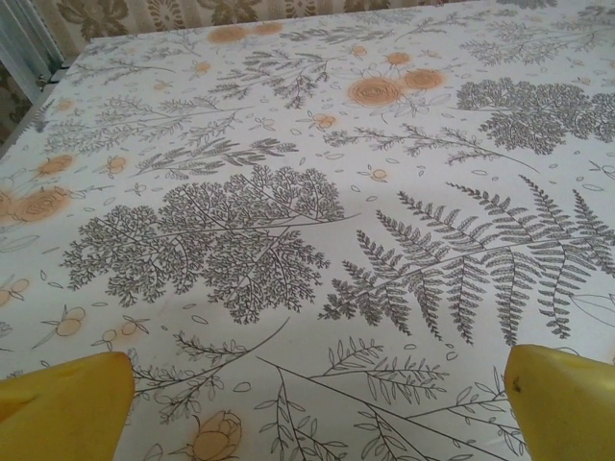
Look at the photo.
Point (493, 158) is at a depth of 22.9 centimeters.
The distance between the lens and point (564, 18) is 34.1 centimeters.
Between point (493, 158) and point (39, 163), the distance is 30.5 centimeters.
